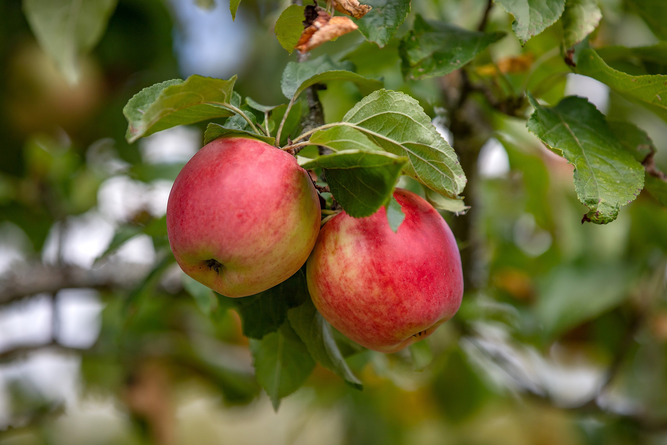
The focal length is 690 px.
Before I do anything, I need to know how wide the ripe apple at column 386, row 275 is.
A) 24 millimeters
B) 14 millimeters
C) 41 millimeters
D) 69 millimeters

D

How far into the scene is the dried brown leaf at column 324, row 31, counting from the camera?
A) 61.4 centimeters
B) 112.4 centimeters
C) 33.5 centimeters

C

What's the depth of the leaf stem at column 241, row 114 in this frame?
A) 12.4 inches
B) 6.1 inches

A

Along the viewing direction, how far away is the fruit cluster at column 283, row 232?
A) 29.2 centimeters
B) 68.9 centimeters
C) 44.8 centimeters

A

